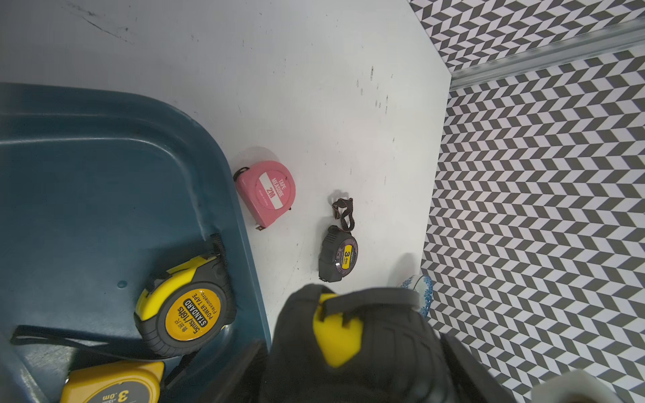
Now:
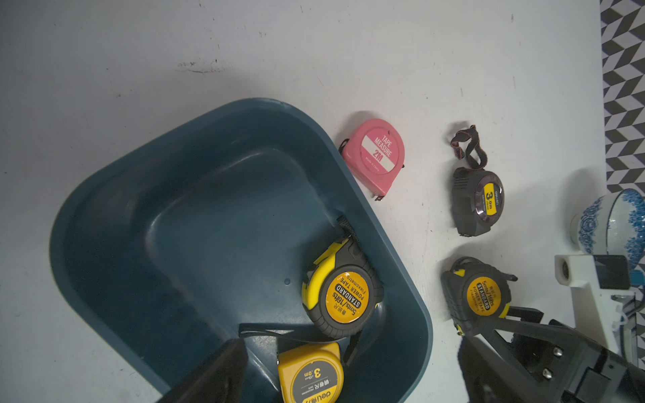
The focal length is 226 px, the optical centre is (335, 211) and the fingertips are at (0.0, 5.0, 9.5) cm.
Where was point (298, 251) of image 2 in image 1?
[152, 255]
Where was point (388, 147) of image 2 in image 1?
[282, 189]
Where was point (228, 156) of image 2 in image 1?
[105, 128]
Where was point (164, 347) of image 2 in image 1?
out of view
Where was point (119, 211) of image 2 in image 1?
out of view
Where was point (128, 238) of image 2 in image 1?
out of view
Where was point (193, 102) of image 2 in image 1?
[72, 51]
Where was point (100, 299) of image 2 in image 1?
out of view
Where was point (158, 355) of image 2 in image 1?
out of view
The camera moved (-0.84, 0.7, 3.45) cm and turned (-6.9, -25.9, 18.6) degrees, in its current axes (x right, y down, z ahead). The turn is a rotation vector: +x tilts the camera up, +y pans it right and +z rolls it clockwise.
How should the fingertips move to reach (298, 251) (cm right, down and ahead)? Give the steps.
Same point in image 1: (152, 255)
Lens distortion: small
With the camera's turn undone = (152, 255) rotated by (6.9, 25.9, -18.6) degrees = (297, 251)
Parallax in x = 297 − 298 = -1 px, too small to triangulate
Depth by eye ≈ 22.0 cm
Right of the camera ≈ -3.6 cm
Down from the camera ≈ 3.7 cm
From the fingertips = (right, down, depth) − fingertips = (-3.6, 3.7, 22.0) − (0.0, 5.0, 9.5) = (-3.6, -1.3, 12.5) cm
Would the fingertips close on that exact spot? no
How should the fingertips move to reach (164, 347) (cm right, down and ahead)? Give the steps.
Same point in image 1: out of view, so can't triangulate
Depth by eye ≈ 14.4 cm
Right of the camera ≈ -11.0 cm
Down from the camera ≈ 8.1 cm
From the fingertips = (right, down, depth) − fingertips = (-11.0, 8.1, 14.4) − (0.0, 5.0, 9.5) = (-11.0, 3.1, 4.9) cm
Would the fingertips close on that exact spot? no
